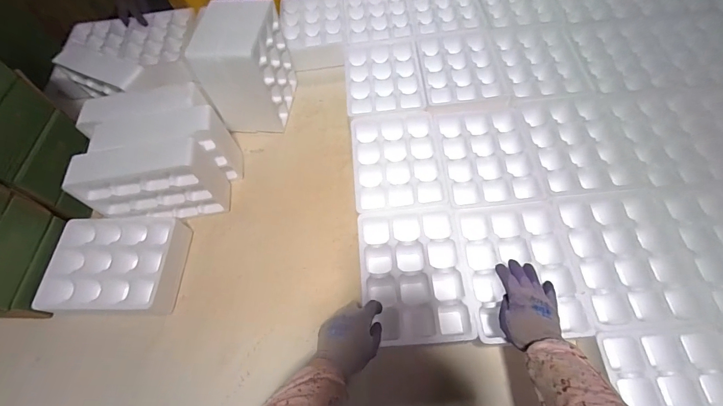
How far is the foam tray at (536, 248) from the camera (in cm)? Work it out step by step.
Edges: (536, 201), (566, 337)
Actual size ≈ 25.5 cm
Apparent size = √((566 − 536)² + (337 − 201)²) = 139 px
Focal length ≈ 350 px
Depth = focal length × actual size / apparent size = 350 × 25.5 / 139 = 64.2 cm
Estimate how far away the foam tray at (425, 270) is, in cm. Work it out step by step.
Edges: (418, 212), (417, 343)
Actual size ≈ 24.8 cm
Apparent size = √((418 − 417)² + (343 − 212)²) = 131 px
Depth = focal length × actual size / apparent size = 350 × 24.8 / 131 = 66.3 cm
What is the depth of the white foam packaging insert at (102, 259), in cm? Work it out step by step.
Edges: (48, 263), (185, 265)
Actual size ≈ 28.3 cm
Apparent size = √((185 − 48)² + (265 − 263)²) = 137 px
Depth = focal length × actual size / apparent size = 350 × 28.3 / 137 = 72.3 cm
